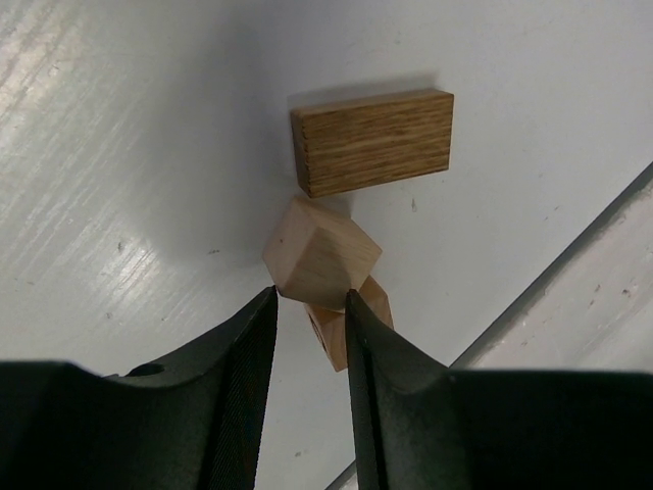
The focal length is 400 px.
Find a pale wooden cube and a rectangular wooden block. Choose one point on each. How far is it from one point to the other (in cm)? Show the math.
Pale wooden cube: pixel (318, 255), depth ~ 14.0 cm
Rectangular wooden block: pixel (361, 143), depth ~ 14.1 cm
Gap across the image ~ 4.2 cm
Depth gap = 14.1 - 14.0 = 0.1 cm
Straight-line distance = sqrt(gap across the image**2 + depth gap**2) = sqrt(4.2**2 + 0.1**2) = 4.2 cm
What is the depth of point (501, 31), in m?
0.15
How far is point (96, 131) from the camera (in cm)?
12.3
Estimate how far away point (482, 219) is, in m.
0.20
